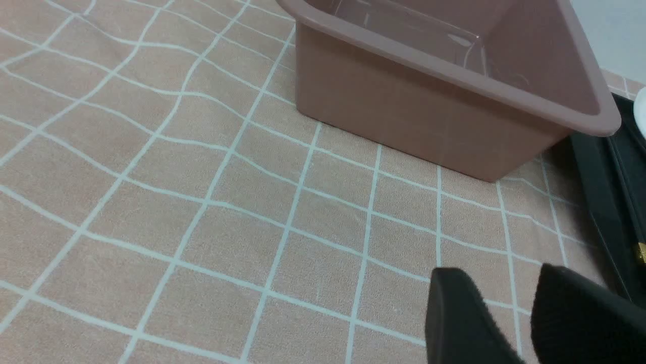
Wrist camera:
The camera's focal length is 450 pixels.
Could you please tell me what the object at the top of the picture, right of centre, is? A brown open bin
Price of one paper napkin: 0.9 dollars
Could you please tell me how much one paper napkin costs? One paper napkin costs 0.9 dollars.
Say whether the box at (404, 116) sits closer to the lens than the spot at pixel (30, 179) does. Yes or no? No.
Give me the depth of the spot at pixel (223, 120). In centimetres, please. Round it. Approx. 30 cm.
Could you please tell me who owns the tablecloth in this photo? I'm sorry, but I can't tell from the photo who owns it.
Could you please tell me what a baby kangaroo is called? A joey
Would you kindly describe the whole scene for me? A beige cloth with a pale grid pattern covers the surface, and an open container stands on it near the top. Dark gripper fingers reach in from the lower right. At the right edge there is a dark object with something white partly in view.
